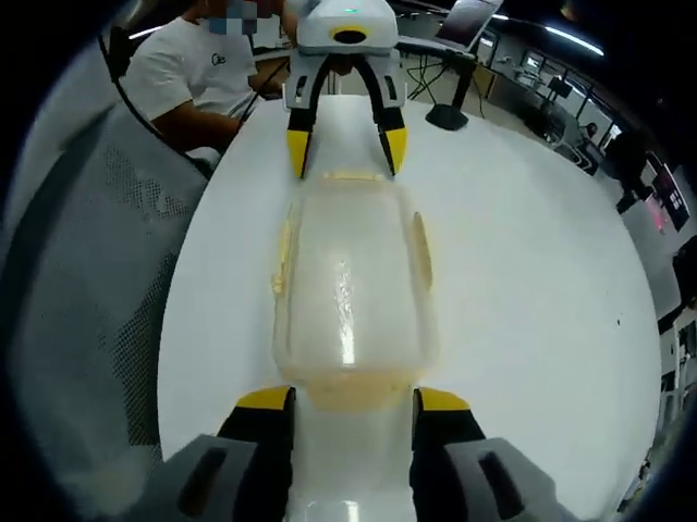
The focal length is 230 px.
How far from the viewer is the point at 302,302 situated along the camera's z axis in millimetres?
163

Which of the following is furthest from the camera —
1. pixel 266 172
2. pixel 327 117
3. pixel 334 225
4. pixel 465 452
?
pixel 327 117

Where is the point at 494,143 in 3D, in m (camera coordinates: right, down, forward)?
(0.274, -0.253, 0.315)

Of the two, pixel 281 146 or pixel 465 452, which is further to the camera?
pixel 281 146

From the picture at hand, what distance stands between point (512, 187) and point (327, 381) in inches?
13.24

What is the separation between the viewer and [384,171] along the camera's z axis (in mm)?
234

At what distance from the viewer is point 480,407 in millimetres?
132

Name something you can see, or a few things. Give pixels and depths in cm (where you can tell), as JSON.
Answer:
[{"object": "container", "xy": [349, 283], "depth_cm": 17.2}, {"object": "black stand", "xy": [447, 113], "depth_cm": 29.8}, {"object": "white T-shirt", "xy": [191, 71]}, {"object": "end latch", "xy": [354, 389], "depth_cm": 13.8}]

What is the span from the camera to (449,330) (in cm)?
15.9

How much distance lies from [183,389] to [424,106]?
1.851 feet

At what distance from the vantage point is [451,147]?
27.8 cm

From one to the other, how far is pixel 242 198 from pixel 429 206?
0.190 metres

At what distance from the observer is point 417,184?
0.228 meters

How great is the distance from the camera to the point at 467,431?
0.064 meters

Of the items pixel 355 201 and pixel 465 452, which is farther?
pixel 355 201

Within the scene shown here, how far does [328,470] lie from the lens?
0.364ft

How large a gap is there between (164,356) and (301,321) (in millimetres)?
123

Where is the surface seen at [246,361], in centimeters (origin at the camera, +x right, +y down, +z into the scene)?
(-7.2, 6.0, 14.1)
